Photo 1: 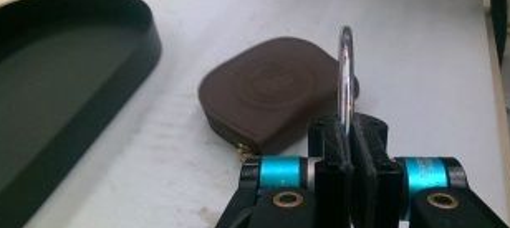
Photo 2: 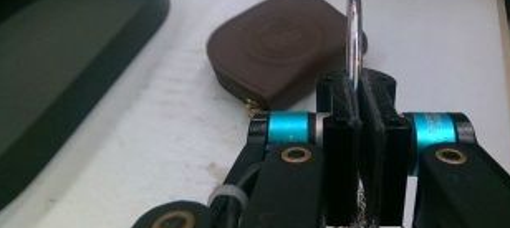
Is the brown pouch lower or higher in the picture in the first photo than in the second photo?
lower
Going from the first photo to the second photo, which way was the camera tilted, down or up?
down
